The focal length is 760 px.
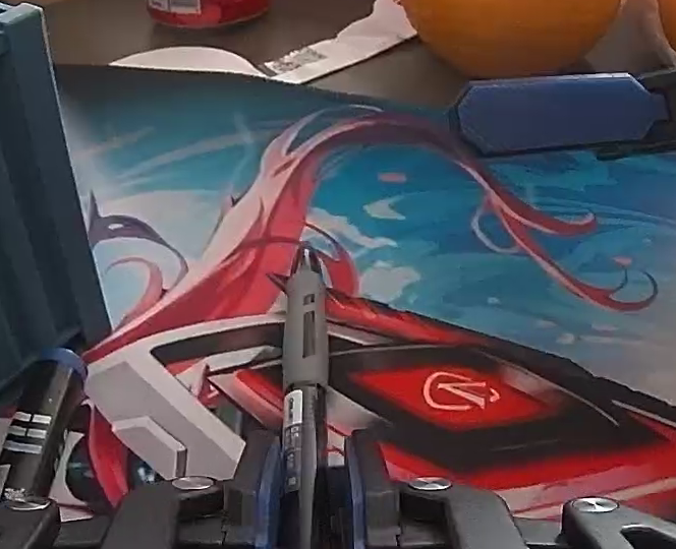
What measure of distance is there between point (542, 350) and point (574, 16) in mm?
147

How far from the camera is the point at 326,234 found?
237 millimetres

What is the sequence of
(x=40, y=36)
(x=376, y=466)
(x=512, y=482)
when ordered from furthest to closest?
(x=512, y=482), (x=40, y=36), (x=376, y=466)

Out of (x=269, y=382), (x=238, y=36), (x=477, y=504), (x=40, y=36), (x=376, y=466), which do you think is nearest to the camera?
(x=477, y=504)

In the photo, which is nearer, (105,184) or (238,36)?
(105,184)

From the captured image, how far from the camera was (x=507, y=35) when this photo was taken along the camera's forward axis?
0.283 metres

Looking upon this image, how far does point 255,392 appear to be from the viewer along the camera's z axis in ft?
0.620

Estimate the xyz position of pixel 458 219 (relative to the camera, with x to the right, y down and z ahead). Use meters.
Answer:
(0.039, -0.018, 0.243)

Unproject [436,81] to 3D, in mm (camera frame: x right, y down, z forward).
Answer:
(42, -82, 316)

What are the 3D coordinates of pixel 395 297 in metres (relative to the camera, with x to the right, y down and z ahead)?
(0.016, 0.006, 0.216)

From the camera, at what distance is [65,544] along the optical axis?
88 mm

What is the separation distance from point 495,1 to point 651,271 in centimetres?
11.9

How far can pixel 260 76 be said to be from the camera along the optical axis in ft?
1.019

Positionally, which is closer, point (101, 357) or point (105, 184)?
point (101, 357)

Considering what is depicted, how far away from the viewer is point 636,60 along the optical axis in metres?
0.328

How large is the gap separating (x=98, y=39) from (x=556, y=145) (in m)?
0.259

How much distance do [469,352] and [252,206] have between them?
89 mm

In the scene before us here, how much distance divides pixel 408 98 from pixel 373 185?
6.5 centimetres

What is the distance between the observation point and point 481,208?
0.247 metres

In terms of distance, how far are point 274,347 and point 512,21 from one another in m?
0.163

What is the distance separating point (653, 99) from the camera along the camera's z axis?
0.184 meters

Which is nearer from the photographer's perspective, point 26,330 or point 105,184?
point 26,330

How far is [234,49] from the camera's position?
34.1cm
